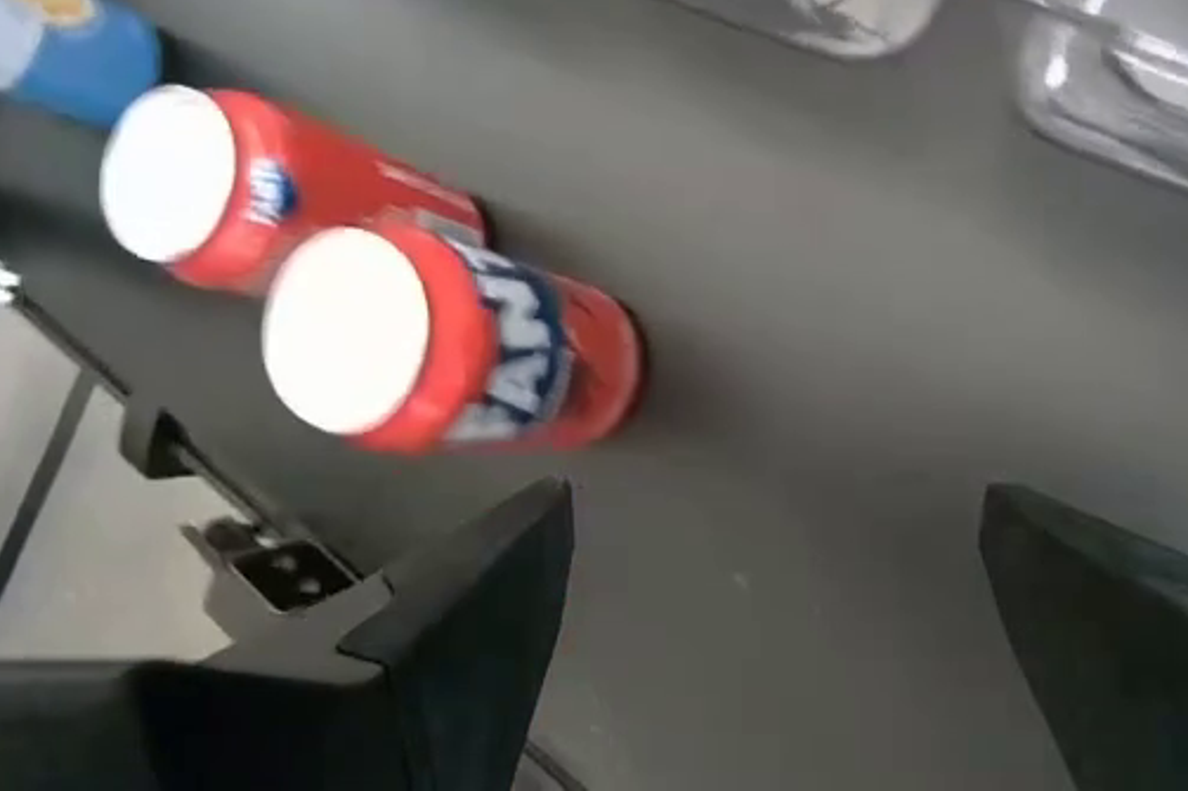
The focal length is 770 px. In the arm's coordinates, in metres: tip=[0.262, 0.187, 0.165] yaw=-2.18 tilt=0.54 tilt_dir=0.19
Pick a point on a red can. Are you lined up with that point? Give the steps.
Red can: pixel (235, 175)
Spot straight below the gripper: (930, 426)
Error right in the image ≈ -0.189 m
Error up in the image ≈ 0.078 m
Image right, in the arm's axes = (cos(yaw), sin(yaw)) = (cos(-2.18), sin(-2.18)) = (-0.572, -0.820)
Image up, in the arm's axes = (-sin(yaw), cos(yaw)) = (0.820, -0.572)
Move = error right × image right + error up × image up = -0.189 × (-0.572, -0.820) + 0.078 × (0.820, -0.572) = (0.172, 0.110) m
Target = tip + move = (0.262, 0.187) + (0.172, 0.110) = (0.434, 0.297) m
Length of the move = √(0.172² + 0.110²) = 0.204 m
Lined up (within 0.02 m)? 0.204 ≥ 0.02, so no
